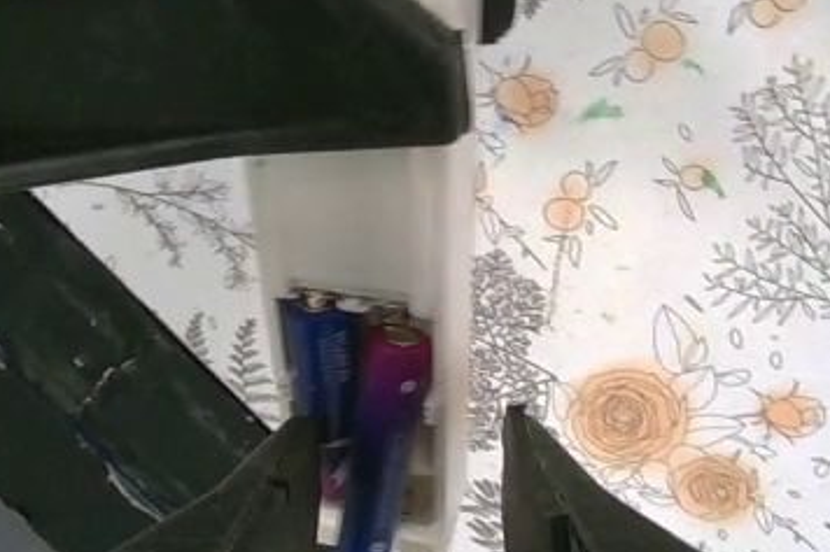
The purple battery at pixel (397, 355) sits 2.0 cm from the gripper's fingertips.
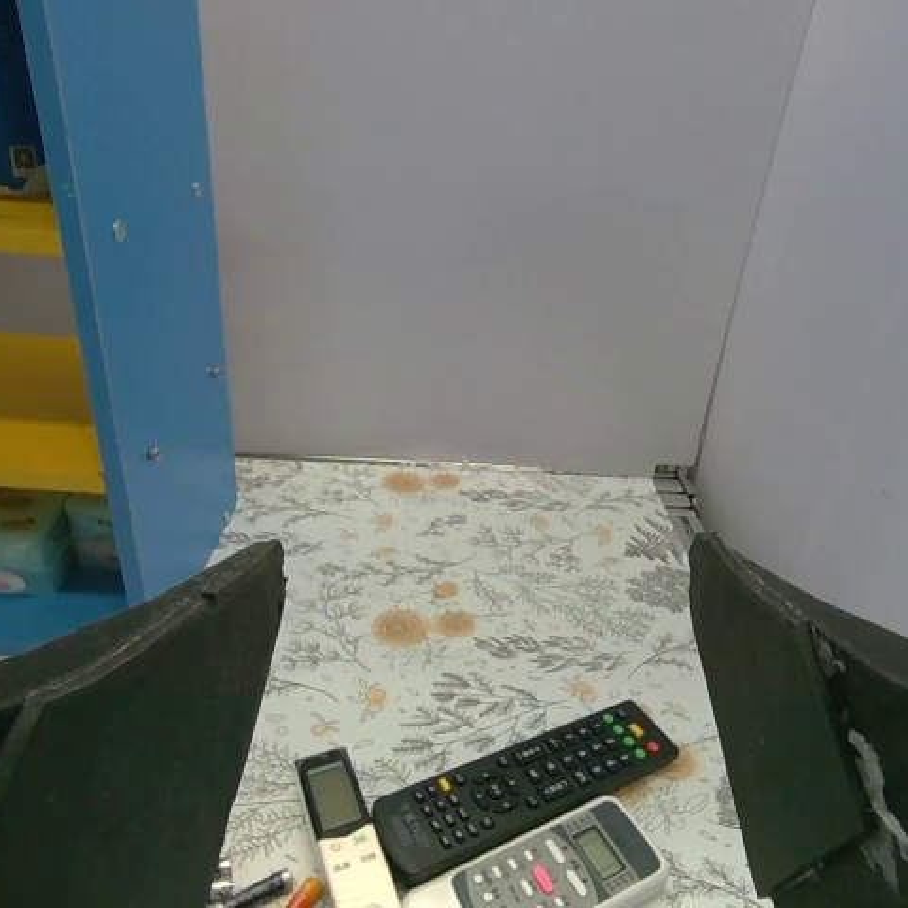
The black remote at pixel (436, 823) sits 28.0 cm from the gripper's fingertips.
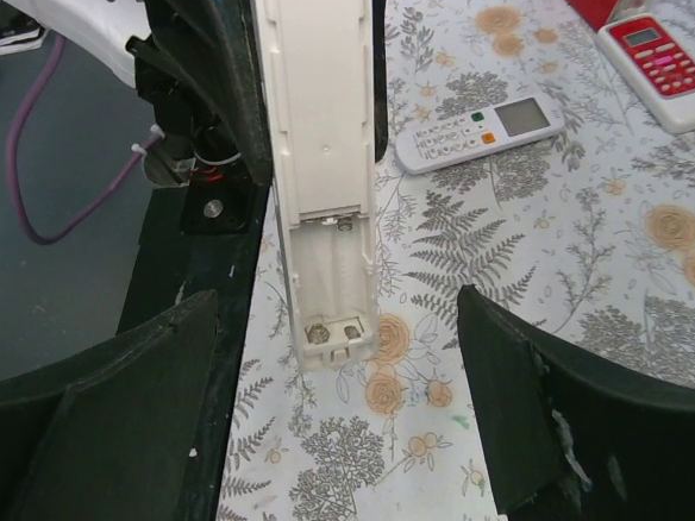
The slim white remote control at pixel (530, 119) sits 32.7 cm from the gripper's fingertips.
